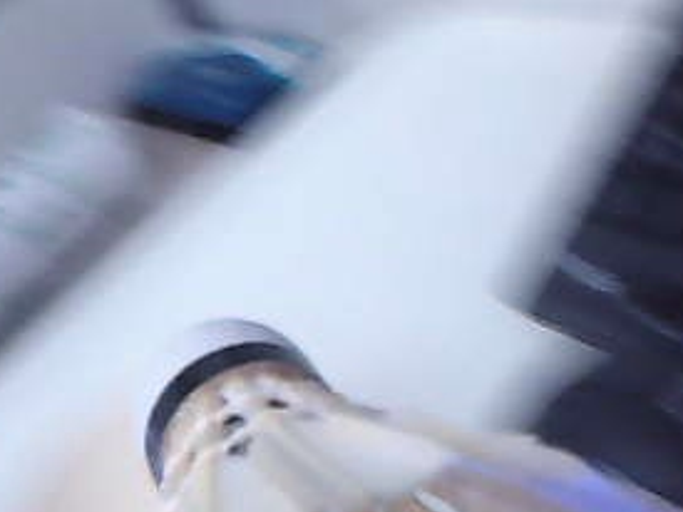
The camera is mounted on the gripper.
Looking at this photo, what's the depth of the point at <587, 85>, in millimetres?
472 mm

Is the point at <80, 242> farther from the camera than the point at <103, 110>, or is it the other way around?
The point at <103, 110>

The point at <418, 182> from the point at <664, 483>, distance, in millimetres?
214 mm

